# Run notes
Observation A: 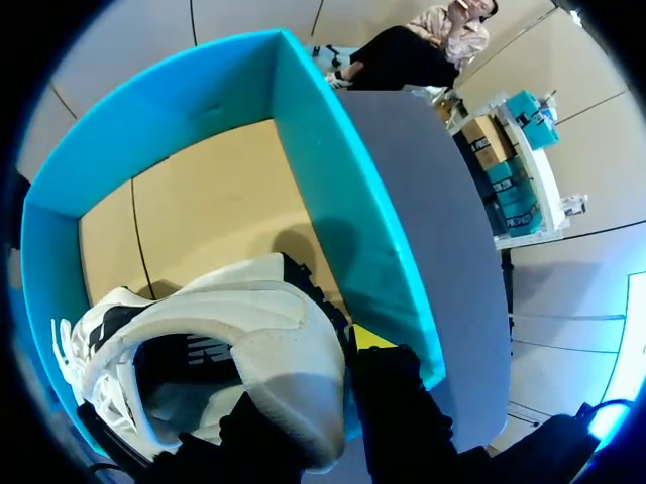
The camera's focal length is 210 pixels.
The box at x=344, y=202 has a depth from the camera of 13.8cm.
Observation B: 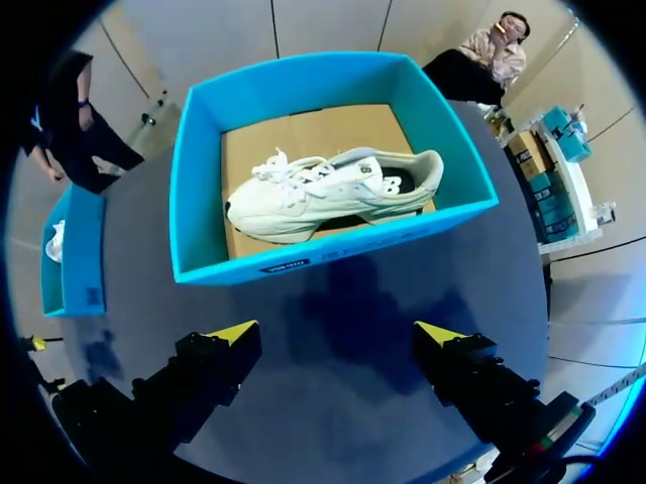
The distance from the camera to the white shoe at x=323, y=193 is 22.2cm.
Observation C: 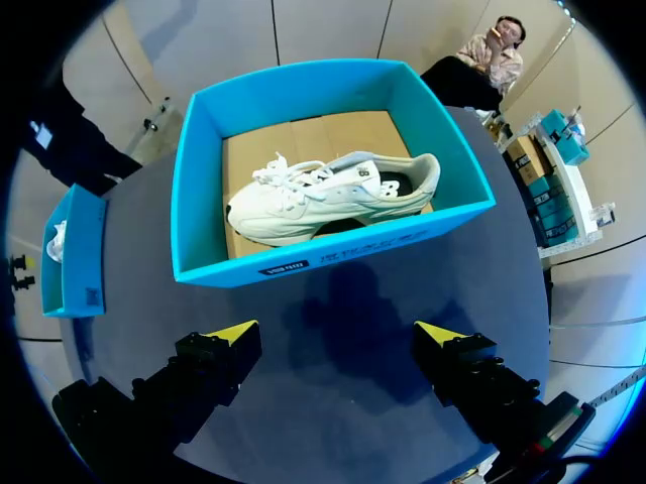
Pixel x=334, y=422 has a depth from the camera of 26.3cm.
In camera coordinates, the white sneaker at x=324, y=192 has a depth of 22.6cm.
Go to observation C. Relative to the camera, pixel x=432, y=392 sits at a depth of 28.3cm.
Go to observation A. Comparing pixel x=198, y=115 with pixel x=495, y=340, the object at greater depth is pixel x=495, y=340.
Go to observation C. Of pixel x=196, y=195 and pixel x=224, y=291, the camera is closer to pixel x=196, y=195.
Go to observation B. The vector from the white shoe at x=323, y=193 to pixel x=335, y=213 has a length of 3.4cm.
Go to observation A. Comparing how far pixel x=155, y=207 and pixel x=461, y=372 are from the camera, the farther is pixel x=461, y=372.
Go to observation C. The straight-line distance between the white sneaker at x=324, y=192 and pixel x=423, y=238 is 17.5cm.
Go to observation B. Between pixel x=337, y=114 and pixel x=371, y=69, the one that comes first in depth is pixel x=371, y=69.
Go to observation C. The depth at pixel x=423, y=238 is 31.0cm.
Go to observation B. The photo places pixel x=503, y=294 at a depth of 33.0cm.
